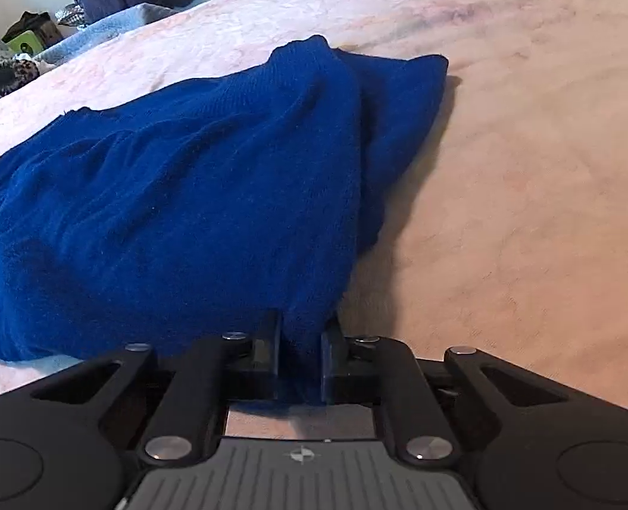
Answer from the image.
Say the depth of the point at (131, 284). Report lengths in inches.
6.8 inches.

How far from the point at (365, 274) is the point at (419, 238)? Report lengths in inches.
1.1 inches.

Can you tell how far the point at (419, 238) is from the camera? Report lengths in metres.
0.181 metres.

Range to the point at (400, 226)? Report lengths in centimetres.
18.8 centimetres.

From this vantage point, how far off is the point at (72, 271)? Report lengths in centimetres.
20.2 centimetres.

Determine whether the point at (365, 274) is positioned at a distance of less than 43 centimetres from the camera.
Yep.

